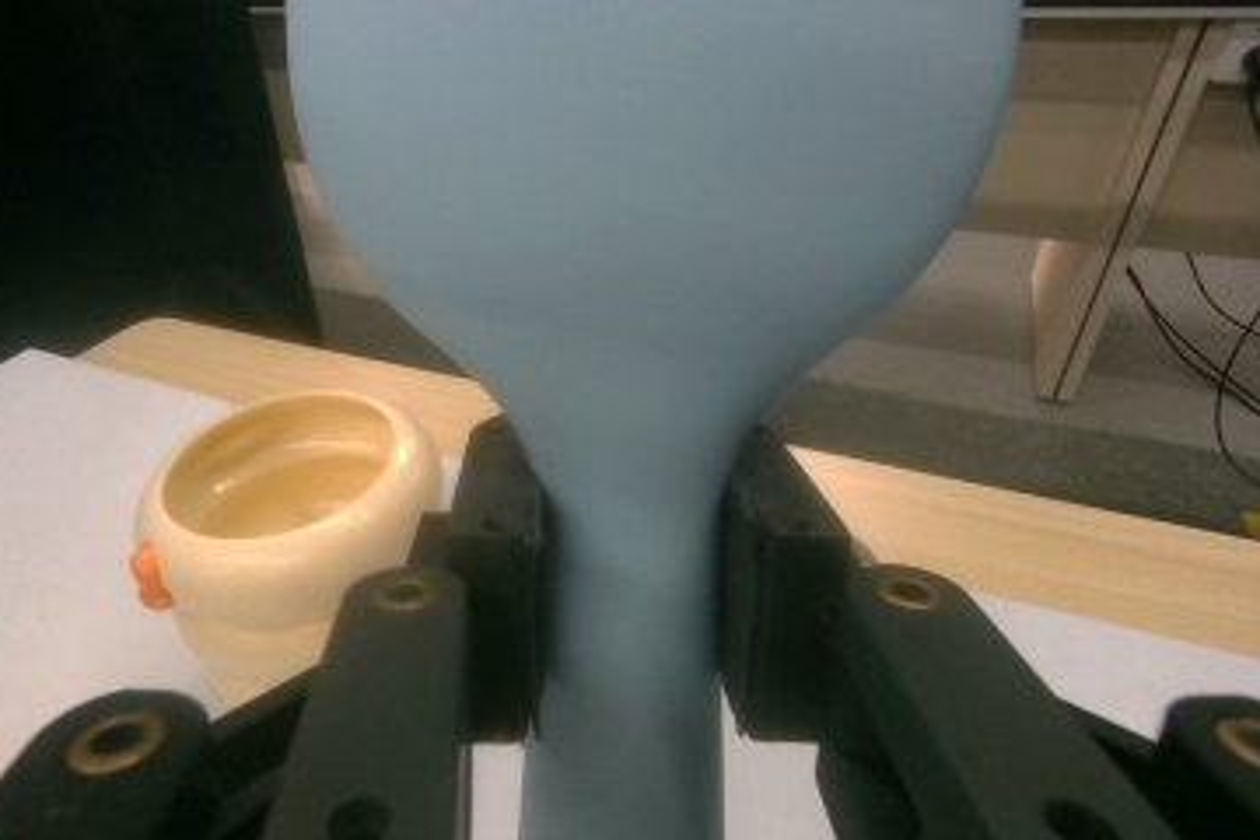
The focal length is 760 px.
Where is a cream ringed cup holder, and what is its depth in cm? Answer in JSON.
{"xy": [285, 505], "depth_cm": 29.1}
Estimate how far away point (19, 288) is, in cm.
92.2
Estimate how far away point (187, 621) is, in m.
0.25
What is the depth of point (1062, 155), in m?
1.28
